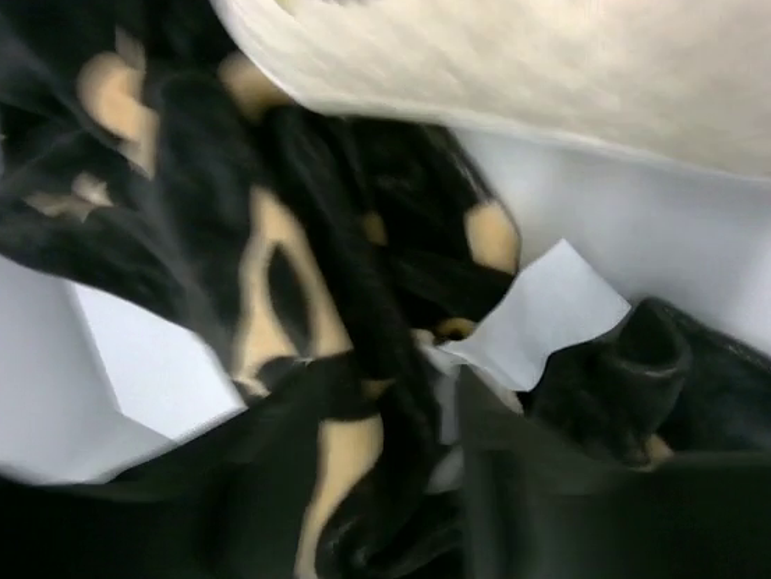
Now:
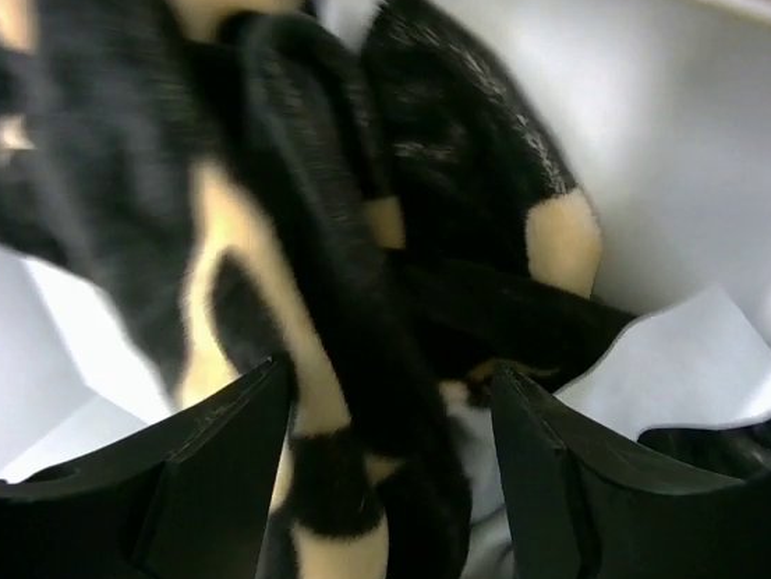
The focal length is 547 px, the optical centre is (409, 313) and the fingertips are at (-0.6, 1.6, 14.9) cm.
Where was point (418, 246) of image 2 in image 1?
[396, 244]
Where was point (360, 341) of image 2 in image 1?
[358, 300]
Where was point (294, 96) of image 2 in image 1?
[313, 151]
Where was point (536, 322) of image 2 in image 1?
[476, 290]
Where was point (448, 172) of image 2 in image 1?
[412, 195]
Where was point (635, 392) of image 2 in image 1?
[534, 320]
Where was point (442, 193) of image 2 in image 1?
[410, 208]
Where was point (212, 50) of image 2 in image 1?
[260, 129]
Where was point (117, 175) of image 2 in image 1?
[207, 202]
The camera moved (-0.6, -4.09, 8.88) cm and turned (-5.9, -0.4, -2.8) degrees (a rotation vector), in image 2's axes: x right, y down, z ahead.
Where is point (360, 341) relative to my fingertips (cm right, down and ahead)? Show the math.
In image 1: (358, 300)
Lens distortion: small
Without the rotation = (358, 300) rotated by (5.9, 0.4, 2.8) degrees = (364, 241)
Shift in y = 241 − 341 = -100 px
Pixels from centre = 241 − 313 = -72 px
Depth = (focal length × move down − pixels from centre × move ahead) ÷ shift = (547 × (-4.09) − (-72) × 8.88) ÷ (-100) = (-2237.23 − (-639.36)) ÷ (-100) = -1597.87 ÷ (-100) = 16.0 cm
Right of the camera = (x − centre x) × depth ÷ focal length = (360 − 409) × 16.0 ÷ 547 = -1.4 cm
Down from the camera = (y − centre y) × depth ÷ focal length = (341 − 313) × 16.0 ÷ 547 = 0.8 cm
From the fingertips = (right, down, depth) − fingertips = (-1.4, 0.8, 16.0) − (-0.6, 1.6, 14.9) = (-0.8, -0.8, 1.1) cm
Is that point where the fingertips would close? maybe
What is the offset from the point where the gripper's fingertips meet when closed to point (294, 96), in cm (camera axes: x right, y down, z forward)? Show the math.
In image 1: (313, 151)
Lens distortion: small
Without the rotation = (313, 151) rotated by (5.9, 0.4, 2.8) degrees = (323, 83)
Shift in x = 323 − 294 = 29 px
Pixels from centre = 323 − 409 = -86 px
Depth = (focal length × move right − pixels from centre × move ahead) ÷ shift = (547 × (-0.6) − (-86) × 8.88) ÷ 29 = (-328.2 − (-763.68)) ÷ 29 = 435.48 ÷ 29 = 15.0 cm
Right of the camera = (x − centre x) × depth ÷ focal length = (294 − 409) × 15.0 ÷ 547 = -3.2 cm
Down from the camera = (y − centre y) × depth ÷ focal length = (96 − 313) × 15.0 ÷ 547 = -6.0 cm
From the fingertips = (right, down, depth) − fingertips = (-3.2, -6.0, 15.0) − (-0.6, 1.6, 14.9) = (-2.6, -7.6, 0.1) cm
Is that point where the fingertips would close? no
